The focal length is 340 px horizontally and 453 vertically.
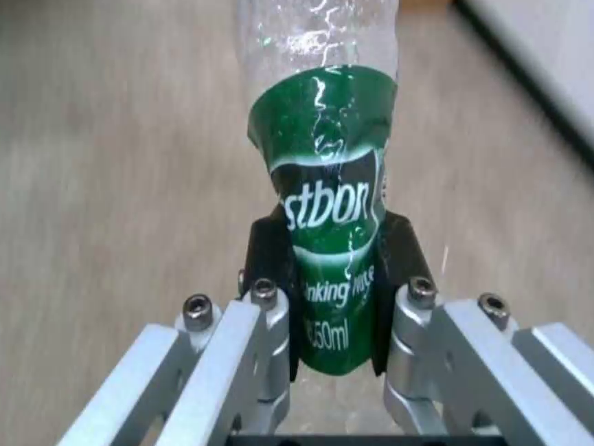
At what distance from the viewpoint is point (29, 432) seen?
25.8 centimetres

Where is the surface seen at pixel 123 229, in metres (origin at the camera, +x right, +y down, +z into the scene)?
(-0.183, 0.005, 0.349)

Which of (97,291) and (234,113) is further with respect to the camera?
(234,113)

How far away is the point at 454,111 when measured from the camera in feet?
2.133

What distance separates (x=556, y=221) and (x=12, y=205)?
796mm

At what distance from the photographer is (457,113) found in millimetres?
652

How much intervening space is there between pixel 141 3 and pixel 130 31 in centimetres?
5.6

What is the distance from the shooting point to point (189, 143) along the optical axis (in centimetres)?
42.1

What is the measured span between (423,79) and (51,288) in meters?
0.652

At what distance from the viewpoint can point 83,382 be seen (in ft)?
0.925

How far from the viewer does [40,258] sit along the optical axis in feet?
1.023

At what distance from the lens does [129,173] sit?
0.378 metres

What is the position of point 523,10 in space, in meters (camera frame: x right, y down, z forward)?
(0.495, -0.348, 0.727)

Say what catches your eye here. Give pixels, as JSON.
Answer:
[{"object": "green label", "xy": [329, 197]}]

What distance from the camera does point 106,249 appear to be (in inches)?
13.17

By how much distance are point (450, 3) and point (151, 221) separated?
2.753 feet

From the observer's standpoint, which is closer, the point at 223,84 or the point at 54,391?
the point at 54,391

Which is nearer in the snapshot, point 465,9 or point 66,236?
point 66,236
